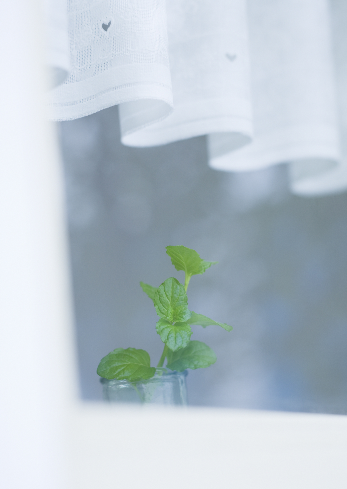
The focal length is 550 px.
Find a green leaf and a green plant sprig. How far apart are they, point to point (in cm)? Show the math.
Green leaf: at (126, 365), depth ≈ 38.8 cm
Green plant sprig: at (168, 327), depth ≈ 38.3 cm
Gap across the image ≈ 4.0 cm
Depth gap = 38.8 - 38.3 = 0.5 cm
Distance = √(gap across the image² + depth gap²) = √(4.0² + 0.5²) = 4.0 cm
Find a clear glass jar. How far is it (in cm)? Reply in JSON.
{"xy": [149, 389], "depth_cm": 38.7}
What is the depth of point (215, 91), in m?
0.434
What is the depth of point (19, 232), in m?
0.378
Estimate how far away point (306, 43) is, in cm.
46.8
